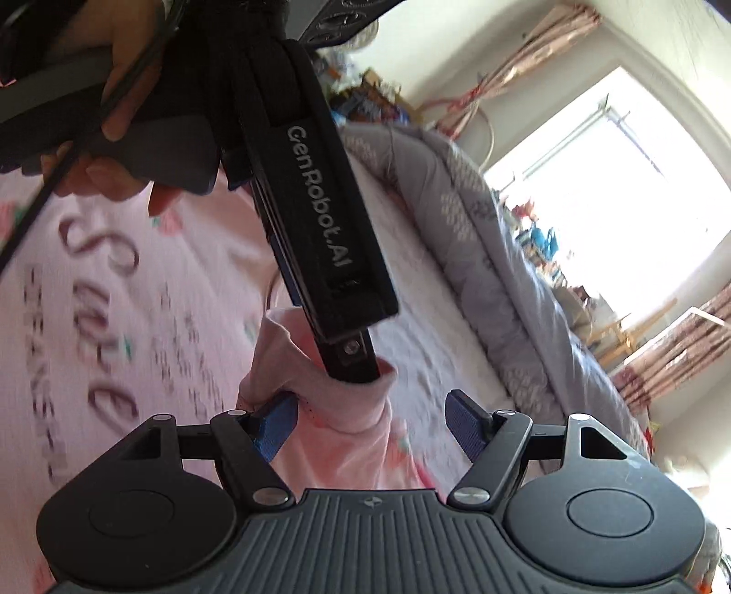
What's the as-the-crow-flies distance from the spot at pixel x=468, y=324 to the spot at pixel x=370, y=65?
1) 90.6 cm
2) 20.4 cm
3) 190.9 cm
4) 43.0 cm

3) 190.9 cm

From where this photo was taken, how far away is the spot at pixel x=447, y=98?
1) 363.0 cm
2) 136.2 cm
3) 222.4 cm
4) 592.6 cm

3) 222.4 cm

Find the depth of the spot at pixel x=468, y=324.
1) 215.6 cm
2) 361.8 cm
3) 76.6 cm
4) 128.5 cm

3) 76.6 cm

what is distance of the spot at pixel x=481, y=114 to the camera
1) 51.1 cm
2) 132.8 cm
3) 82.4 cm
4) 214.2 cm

4) 214.2 cm

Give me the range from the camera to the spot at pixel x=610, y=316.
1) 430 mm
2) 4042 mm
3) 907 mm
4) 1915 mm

4) 1915 mm

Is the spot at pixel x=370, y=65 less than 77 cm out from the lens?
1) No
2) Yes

1) No

